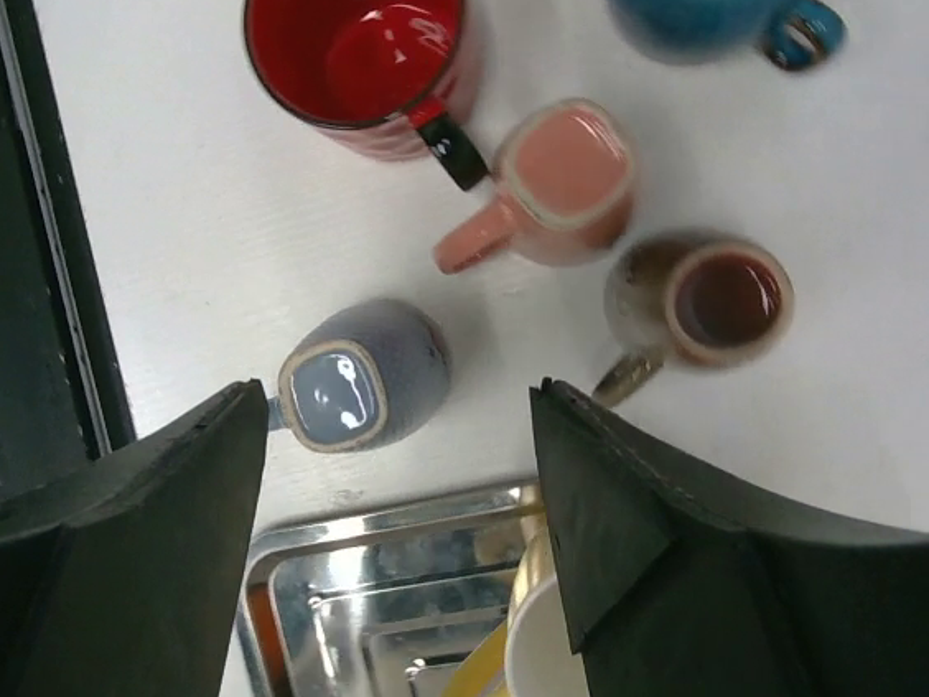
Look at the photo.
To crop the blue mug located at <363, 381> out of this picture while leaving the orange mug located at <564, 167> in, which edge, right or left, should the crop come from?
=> Left
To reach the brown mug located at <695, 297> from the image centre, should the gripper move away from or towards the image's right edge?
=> Towards
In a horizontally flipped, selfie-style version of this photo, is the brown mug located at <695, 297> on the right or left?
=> Left
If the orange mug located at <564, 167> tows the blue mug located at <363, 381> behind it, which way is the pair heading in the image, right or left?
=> Right
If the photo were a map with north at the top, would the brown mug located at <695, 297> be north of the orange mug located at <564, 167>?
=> No
